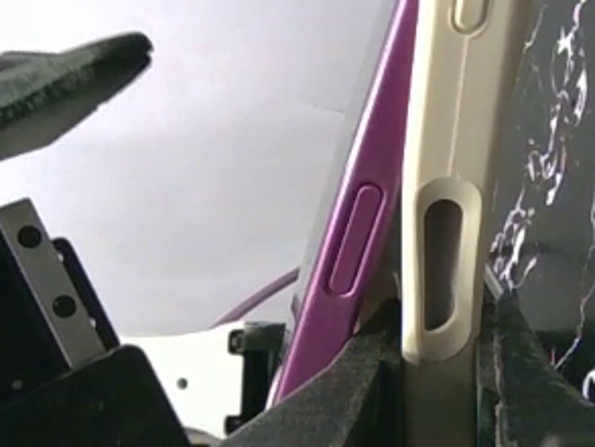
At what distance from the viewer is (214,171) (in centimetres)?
76.7

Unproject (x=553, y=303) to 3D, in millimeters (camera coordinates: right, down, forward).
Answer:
(137, 43, 457)

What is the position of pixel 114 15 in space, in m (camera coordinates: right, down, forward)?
(-0.132, -0.157, 0.706)

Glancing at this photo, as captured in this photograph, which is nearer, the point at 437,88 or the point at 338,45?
the point at 437,88

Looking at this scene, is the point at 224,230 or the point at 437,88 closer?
the point at 437,88

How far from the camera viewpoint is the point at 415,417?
0.12 metres

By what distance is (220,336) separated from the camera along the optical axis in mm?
507

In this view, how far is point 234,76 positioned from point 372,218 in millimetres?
627

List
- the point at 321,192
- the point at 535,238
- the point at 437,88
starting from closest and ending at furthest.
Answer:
1. the point at 437,88
2. the point at 535,238
3. the point at 321,192

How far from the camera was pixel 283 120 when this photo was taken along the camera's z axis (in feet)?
2.47

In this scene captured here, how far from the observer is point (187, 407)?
50.2 centimetres

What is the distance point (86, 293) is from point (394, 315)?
13.3cm

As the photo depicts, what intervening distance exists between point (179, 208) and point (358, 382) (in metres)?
0.68

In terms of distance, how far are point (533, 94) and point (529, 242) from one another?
87 millimetres

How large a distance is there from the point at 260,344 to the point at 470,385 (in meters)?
0.38

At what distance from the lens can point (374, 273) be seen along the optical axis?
12.3cm

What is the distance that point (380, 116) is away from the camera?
11.5cm

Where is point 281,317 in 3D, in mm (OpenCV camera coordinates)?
(-11, 87, 837)

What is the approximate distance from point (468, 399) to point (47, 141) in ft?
0.44

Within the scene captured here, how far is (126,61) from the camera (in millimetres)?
185

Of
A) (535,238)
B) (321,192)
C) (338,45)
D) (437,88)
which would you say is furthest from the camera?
(321,192)

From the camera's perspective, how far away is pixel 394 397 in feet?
0.37

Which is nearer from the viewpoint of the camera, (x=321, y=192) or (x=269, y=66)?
(x=269, y=66)
